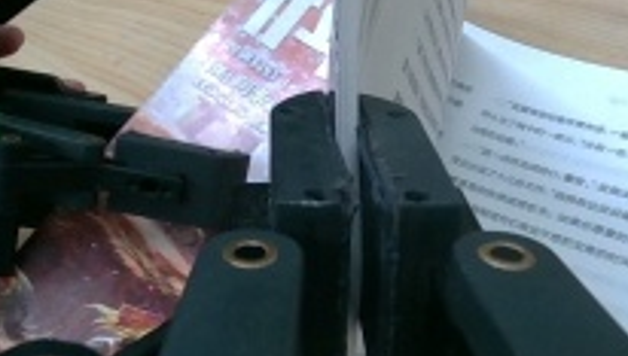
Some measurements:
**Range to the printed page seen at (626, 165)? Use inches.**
7.5

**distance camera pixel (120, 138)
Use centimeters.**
18.9

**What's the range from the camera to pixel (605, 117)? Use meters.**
0.205

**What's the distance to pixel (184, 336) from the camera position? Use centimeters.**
6.2

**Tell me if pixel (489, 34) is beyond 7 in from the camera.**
yep

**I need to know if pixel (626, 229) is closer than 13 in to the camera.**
yep

